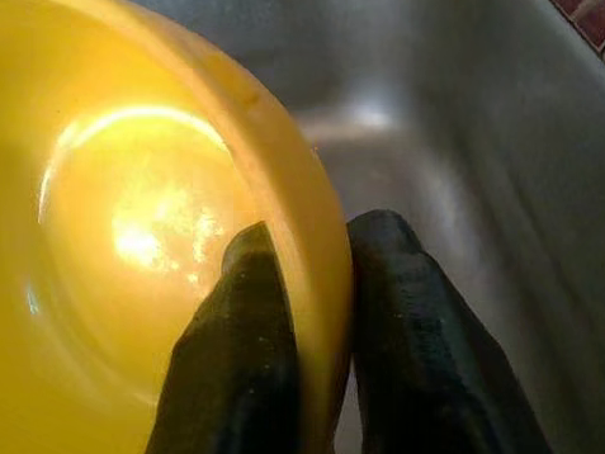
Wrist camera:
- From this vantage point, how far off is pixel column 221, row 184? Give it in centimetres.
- Around 12.0 centimetres.
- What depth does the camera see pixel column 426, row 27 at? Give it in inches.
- It's roughly 9.9 inches from the lens.
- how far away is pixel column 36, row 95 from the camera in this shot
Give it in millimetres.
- The camera is 119 millimetres from pixel column 36, row 95.
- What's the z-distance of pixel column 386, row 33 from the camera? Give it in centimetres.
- Maybe 27.5 centimetres.
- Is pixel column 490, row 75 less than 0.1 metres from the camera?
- No
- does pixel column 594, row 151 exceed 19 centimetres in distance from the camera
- No
